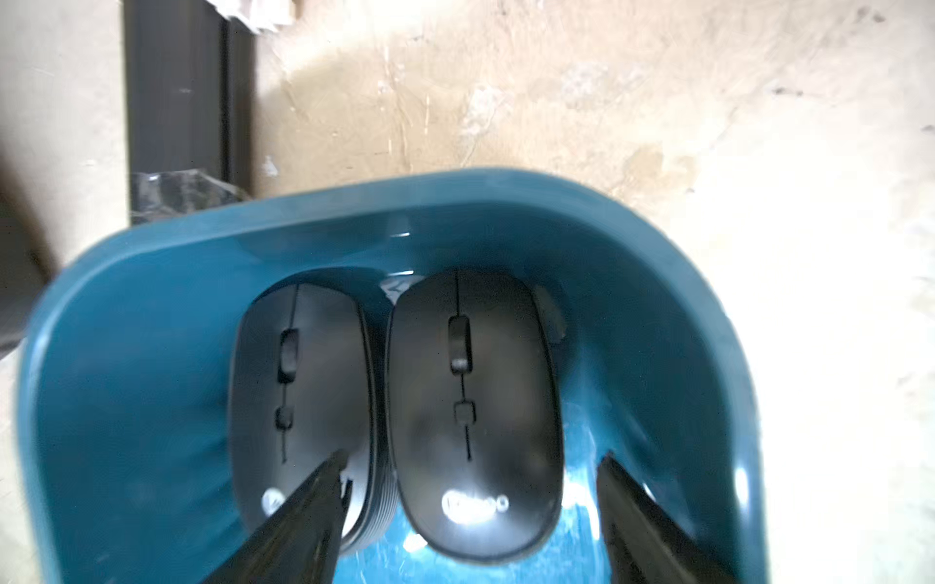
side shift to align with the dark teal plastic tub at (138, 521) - left 99 millimeters
